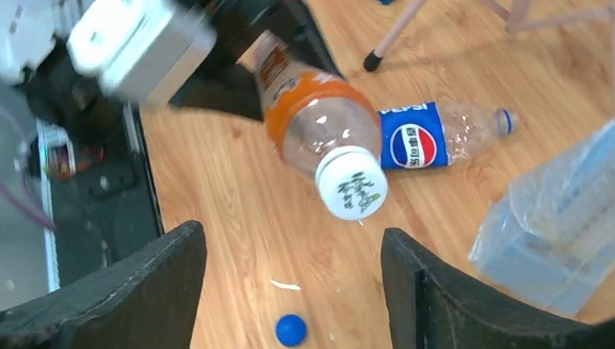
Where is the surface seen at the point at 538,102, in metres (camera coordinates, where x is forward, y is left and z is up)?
(0.554, -0.282, 0.087)

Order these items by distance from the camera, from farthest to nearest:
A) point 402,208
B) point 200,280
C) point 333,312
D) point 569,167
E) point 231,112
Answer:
point 402,208 → point 333,312 → point 569,167 → point 231,112 → point 200,280

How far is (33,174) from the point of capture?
583mm

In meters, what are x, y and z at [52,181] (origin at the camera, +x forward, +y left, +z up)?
(0.573, 0.320, -0.009)

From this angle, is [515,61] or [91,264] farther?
[515,61]

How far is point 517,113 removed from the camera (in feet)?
1.802

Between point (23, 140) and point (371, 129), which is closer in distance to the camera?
point (371, 129)

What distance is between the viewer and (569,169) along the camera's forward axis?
0.333m

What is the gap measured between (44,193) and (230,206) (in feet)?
0.791

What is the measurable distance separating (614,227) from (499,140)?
0.225 metres

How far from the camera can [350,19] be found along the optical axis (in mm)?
660

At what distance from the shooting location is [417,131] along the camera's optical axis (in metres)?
0.506

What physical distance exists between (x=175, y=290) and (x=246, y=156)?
45.0cm

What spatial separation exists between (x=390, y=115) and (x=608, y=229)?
24.7 centimetres

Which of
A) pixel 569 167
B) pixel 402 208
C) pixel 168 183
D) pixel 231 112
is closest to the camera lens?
pixel 231 112

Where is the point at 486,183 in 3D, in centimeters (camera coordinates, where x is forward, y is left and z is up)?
(50.9, -20.0, -1.0)

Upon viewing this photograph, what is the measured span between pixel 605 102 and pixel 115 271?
1.990 ft

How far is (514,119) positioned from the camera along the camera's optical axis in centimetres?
50.7

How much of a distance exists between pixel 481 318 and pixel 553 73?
23.46 inches

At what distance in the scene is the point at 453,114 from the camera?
51.4 cm

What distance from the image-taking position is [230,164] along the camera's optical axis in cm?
56.0

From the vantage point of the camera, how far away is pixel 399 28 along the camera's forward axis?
550 millimetres
